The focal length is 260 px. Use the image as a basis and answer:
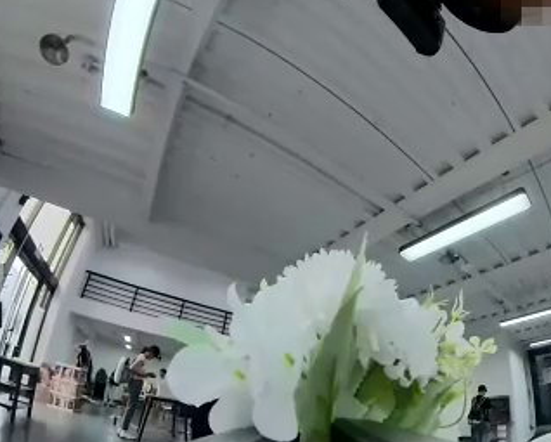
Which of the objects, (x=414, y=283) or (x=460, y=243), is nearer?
(x=460, y=243)

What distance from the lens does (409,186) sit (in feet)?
6.88

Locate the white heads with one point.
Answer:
(326, 323)

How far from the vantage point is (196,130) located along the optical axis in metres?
2.03

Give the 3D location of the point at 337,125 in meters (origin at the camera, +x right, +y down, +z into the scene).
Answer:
(0.410, -0.680, 1.832)

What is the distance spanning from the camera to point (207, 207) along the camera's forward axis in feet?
8.96

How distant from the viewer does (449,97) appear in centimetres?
146.5

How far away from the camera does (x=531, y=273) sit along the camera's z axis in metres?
2.54

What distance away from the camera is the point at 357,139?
1.88m

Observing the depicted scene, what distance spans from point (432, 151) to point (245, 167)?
4.846ft

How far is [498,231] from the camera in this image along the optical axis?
2.24m

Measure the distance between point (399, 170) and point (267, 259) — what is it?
1.90 meters

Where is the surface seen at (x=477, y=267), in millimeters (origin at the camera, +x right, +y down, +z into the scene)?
(2671, 489, 2830)

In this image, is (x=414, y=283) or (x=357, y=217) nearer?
(x=357, y=217)

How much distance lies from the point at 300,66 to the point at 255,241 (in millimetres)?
1996

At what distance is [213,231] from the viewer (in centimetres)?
306.8

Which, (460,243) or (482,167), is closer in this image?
(482,167)

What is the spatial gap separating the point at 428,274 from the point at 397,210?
168.2 centimetres
